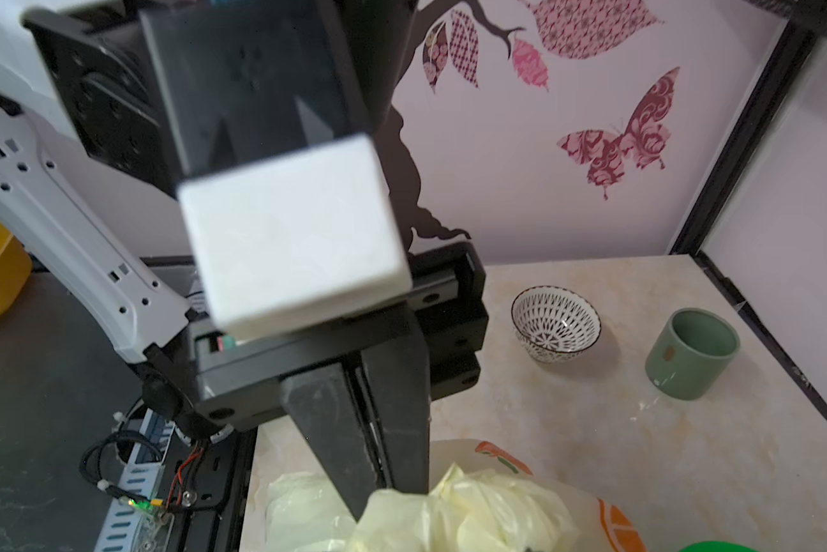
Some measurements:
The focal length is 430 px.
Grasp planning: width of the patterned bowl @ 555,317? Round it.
10 centimeters
